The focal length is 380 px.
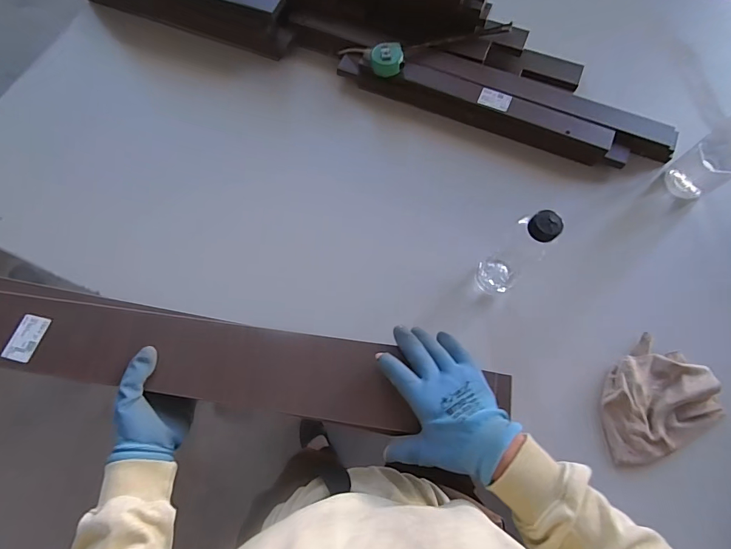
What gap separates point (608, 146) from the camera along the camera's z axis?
0.738 meters

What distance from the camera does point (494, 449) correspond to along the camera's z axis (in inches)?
14.41

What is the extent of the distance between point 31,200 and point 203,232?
31.4 centimetres

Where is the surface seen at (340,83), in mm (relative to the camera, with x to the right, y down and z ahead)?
(-57, -432, 853)

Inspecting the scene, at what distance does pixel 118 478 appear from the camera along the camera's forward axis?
0.403 metres

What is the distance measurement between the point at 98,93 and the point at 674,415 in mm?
1255

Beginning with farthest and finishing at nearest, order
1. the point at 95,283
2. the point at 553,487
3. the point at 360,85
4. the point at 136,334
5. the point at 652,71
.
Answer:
the point at 652,71 → the point at 360,85 → the point at 95,283 → the point at 136,334 → the point at 553,487

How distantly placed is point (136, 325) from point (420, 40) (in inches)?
31.97

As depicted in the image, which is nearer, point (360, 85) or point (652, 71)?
point (360, 85)

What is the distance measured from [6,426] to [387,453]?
166.2 centimetres

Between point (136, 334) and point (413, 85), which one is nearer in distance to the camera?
point (136, 334)

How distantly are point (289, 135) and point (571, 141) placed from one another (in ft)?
1.920

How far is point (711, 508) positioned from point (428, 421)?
61.2cm

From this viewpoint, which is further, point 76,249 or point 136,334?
point 76,249

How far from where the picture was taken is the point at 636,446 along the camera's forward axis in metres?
0.582

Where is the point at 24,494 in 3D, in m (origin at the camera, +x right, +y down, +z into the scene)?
(-1.281, 0.824, 1.416)

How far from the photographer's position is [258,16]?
0.840m

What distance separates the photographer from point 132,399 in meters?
0.453

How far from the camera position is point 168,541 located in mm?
401

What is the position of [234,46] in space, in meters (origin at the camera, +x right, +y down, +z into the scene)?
(-0.304, -0.528, 0.873)

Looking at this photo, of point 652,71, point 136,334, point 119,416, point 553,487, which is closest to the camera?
point 553,487

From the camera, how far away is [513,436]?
373 mm

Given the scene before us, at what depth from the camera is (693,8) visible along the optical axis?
0.921m
